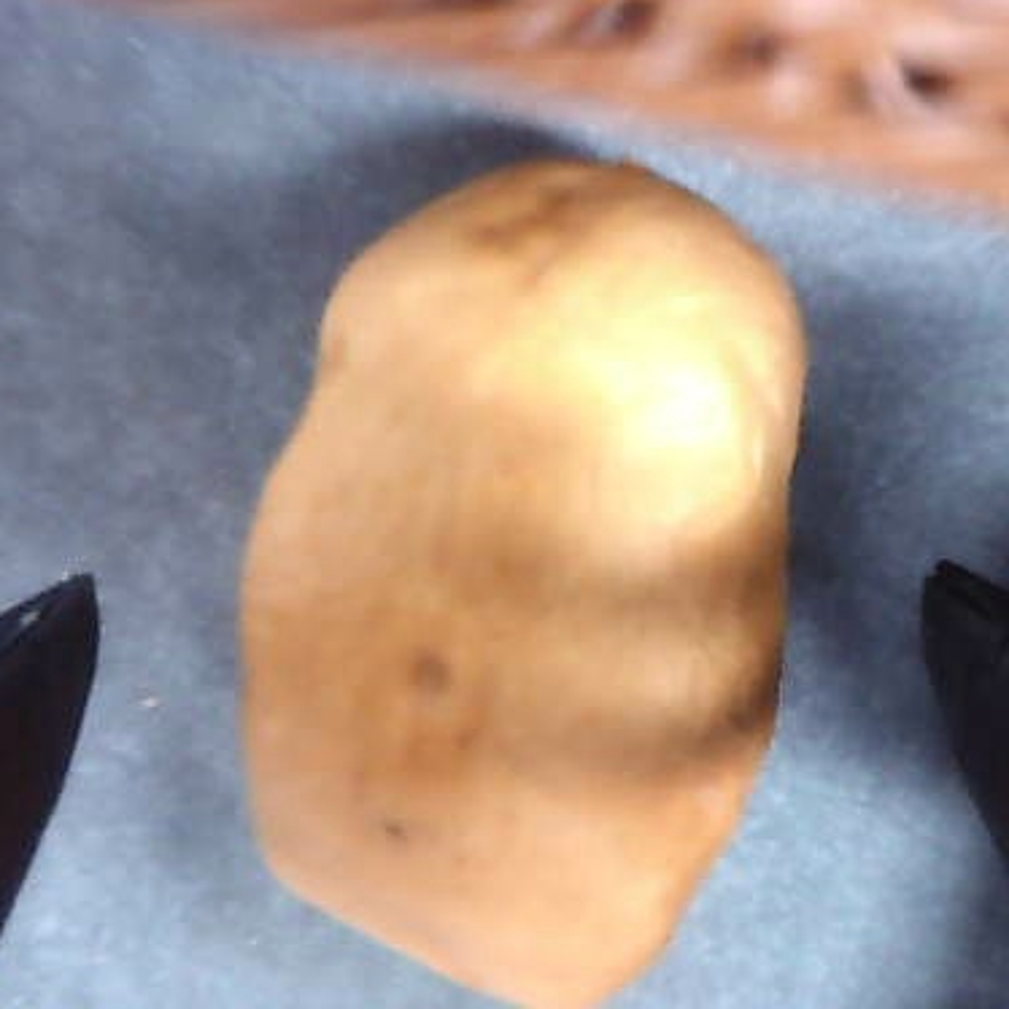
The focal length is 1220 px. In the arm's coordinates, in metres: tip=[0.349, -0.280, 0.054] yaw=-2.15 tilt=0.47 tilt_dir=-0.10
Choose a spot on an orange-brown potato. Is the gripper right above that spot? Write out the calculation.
Orange-brown potato: at (532, 554)
Going straight down, the gripper lands at: (513, 610)
Error right in the image ≈ 0.006 m
Error up in the image ≈ 0.007 m
Image right, in the arm's axes = (cos(yaw), sin(yaw)) = (cos(-2.15), sin(-2.15)) = (-0.547, -0.837)
Image up, in the arm's axes = (-sin(yaw), cos(yaw)) = (0.837, -0.547)
Move = error right × image right + error up × image up = 0.006 × (-0.547, -0.837) + 0.007 × (0.837, -0.547) = (0.003, -0.009) m
Target = tip + move = (0.349, -0.280) + (0.003, -0.009) = (0.352, -0.289) m
Distance to move = √(0.003² + (-0.009)²) = 0.009 m
Lined up (within 0.02 m)? 0.009 < 0.02, so yes
